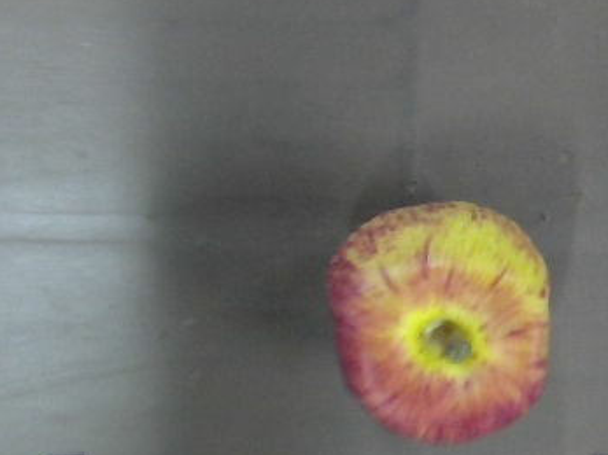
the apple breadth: 0.07 metres
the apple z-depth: 0.25 metres
